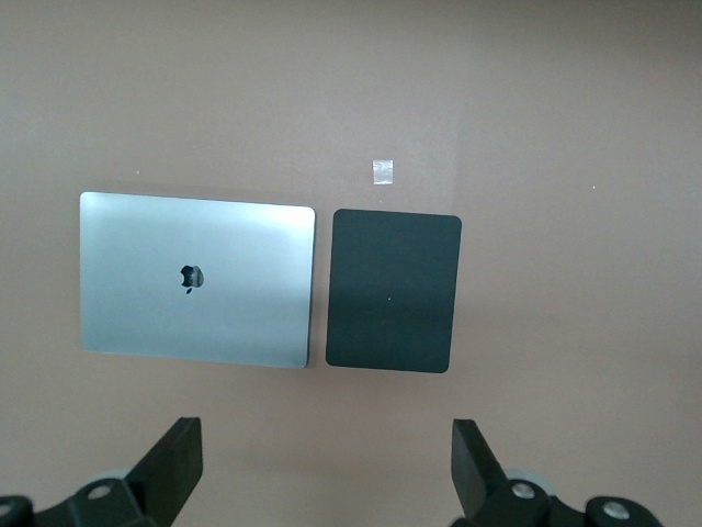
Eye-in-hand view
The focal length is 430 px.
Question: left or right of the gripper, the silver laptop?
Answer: left

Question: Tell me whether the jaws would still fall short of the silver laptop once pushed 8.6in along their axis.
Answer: yes

